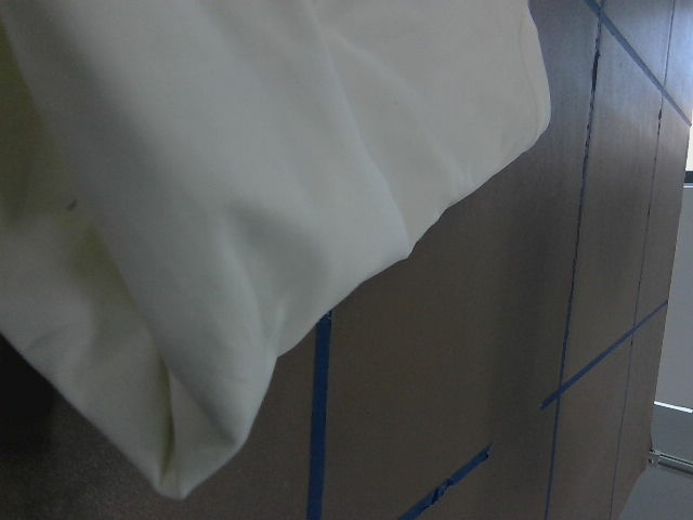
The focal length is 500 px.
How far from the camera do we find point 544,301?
506mm

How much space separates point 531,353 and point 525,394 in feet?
0.136

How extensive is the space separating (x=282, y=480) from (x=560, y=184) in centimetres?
39.4

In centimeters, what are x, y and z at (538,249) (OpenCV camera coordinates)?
(18.1, -1.3, 47.6)

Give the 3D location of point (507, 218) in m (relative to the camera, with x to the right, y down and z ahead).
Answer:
(0.131, -0.036, 0.411)

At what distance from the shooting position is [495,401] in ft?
1.462

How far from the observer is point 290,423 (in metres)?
0.246

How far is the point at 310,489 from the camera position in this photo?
0.263 m

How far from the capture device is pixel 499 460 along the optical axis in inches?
18.43

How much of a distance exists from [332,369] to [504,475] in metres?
0.305

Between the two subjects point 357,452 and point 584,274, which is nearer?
point 357,452

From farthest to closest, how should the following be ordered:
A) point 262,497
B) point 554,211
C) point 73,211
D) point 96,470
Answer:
point 554,211 > point 262,497 > point 96,470 > point 73,211

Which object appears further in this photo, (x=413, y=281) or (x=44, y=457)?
(x=413, y=281)

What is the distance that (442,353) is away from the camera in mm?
358

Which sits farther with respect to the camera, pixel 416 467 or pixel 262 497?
pixel 416 467

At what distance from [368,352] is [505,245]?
187mm

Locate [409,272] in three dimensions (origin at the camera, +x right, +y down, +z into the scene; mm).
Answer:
(38, 6, 307)

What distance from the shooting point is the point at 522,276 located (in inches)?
17.93

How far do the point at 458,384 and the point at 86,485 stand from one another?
284 mm

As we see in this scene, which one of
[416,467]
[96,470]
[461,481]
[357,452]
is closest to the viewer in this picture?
[96,470]

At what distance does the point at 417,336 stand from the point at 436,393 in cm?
5.9

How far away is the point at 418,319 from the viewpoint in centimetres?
32.6

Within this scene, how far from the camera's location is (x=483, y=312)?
0.401 m
